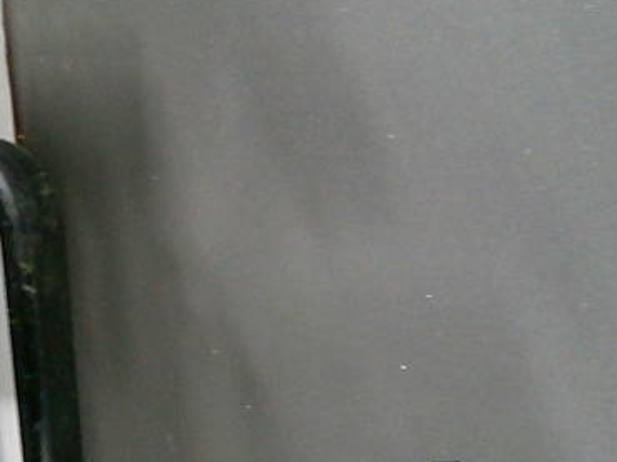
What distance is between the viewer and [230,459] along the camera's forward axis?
29.5cm

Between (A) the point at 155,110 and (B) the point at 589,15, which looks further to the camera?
(A) the point at 155,110

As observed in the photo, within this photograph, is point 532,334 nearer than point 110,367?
Yes

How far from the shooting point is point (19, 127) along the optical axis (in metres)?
0.298

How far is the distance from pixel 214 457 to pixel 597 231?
0.193 m

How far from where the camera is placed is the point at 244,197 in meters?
0.276

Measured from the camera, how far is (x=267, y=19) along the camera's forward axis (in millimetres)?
263

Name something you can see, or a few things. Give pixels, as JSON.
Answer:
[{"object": "black wire handle", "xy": [37, 337]}]

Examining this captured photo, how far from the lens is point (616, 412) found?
0.823ft

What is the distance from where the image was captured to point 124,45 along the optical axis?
0.917 ft

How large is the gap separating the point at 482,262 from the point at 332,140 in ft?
0.251

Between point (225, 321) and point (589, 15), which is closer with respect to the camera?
point (589, 15)

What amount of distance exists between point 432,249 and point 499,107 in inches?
2.33

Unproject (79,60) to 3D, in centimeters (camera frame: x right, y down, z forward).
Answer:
(-10.2, -7.5, 28.6)

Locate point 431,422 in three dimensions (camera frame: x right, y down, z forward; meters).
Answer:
(0.051, 0.080, 0.269)

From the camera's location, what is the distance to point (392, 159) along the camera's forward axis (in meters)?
0.258

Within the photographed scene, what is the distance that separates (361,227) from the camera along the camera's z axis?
0.870 feet

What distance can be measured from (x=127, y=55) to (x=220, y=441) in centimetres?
17.8
